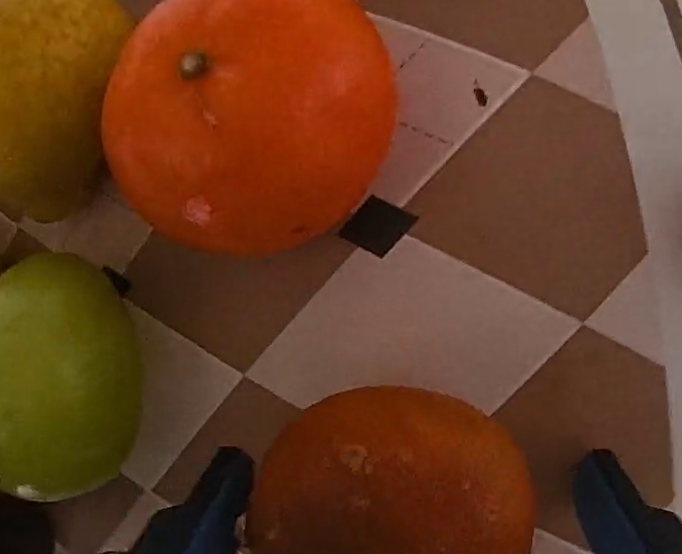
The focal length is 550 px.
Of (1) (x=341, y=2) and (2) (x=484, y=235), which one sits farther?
(2) (x=484, y=235)

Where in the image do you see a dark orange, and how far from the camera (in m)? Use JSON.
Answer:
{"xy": [391, 518], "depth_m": 0.087}

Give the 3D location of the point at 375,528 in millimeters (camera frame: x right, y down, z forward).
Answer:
(5, 43, 87)

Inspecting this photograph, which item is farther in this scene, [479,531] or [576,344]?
[576,344]

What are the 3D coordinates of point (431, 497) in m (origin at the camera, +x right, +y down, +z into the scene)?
(0.015, 0.037, 0.087)

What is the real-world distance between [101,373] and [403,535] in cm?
7.6

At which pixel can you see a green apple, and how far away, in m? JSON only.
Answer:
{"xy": [49, 376], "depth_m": 0.108}

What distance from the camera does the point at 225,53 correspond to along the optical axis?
0.306 ft

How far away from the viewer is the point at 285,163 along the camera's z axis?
9.7 centimetres

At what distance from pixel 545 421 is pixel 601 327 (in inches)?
1.00

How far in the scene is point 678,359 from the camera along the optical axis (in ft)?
0.353

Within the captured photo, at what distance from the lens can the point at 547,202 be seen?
118 mm

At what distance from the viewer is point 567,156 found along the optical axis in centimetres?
11.7

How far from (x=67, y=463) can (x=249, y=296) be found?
6.2 centimetres

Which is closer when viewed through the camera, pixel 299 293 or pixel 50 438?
pixel 50 438

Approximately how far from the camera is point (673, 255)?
0.357 ft

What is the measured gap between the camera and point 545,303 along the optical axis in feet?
0.387

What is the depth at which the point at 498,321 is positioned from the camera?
0.121 m
